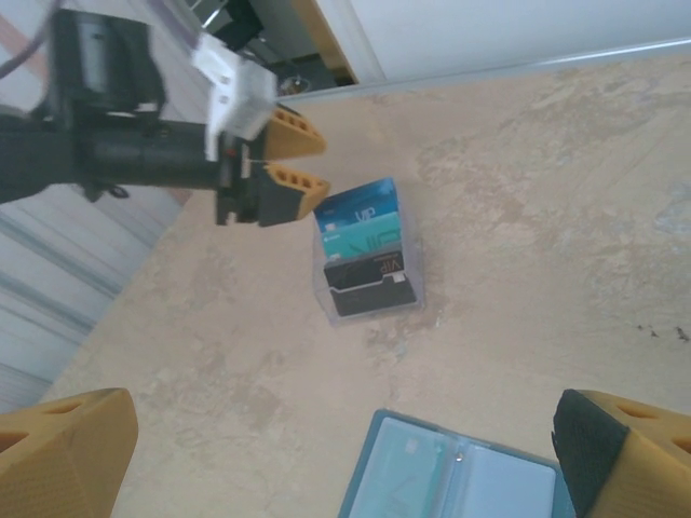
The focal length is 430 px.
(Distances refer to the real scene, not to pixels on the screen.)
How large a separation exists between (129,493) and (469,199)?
49.4 centimetres

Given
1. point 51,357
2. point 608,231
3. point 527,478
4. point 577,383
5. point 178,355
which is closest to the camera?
point 527,478

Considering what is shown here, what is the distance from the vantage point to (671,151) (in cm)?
38.9

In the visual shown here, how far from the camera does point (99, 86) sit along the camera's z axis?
11.88 inches

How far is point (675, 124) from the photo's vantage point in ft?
1.322

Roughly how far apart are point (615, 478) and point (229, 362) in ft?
1.552

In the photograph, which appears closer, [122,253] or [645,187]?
[645,187]

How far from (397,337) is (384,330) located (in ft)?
0.054

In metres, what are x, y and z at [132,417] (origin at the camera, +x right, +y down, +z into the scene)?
(-0.047, 0.036, 0.095)

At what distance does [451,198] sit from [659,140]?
201mm

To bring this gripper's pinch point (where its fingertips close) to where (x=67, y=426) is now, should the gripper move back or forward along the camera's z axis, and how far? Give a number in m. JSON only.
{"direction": "back", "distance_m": 0.020}

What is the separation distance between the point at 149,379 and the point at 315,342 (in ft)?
0.833

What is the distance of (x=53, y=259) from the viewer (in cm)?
69.6

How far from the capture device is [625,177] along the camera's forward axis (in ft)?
1.298

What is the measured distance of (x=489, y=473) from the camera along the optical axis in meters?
0.305

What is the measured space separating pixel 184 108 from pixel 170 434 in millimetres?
618

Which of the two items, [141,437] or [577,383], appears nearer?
[577,383]

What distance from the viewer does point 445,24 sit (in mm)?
658

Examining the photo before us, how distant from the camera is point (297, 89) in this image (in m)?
2.690

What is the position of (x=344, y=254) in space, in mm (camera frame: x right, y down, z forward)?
(2, -2, 452)

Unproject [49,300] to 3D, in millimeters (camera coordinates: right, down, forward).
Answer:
(-487, 73, 699)

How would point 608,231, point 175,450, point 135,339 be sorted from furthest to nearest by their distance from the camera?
1. point 135,339
2. point 175,450
3. point 608,231

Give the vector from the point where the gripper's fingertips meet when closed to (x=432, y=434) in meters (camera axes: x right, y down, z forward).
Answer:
(0.071, 0.109, 0.245)

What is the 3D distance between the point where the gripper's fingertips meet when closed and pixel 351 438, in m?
0.310

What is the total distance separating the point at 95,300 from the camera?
0.754 metres

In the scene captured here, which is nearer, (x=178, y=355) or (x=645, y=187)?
(x=645, y=187)

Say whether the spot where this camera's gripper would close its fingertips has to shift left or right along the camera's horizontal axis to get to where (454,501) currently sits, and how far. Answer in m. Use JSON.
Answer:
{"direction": "right", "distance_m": 0.079}
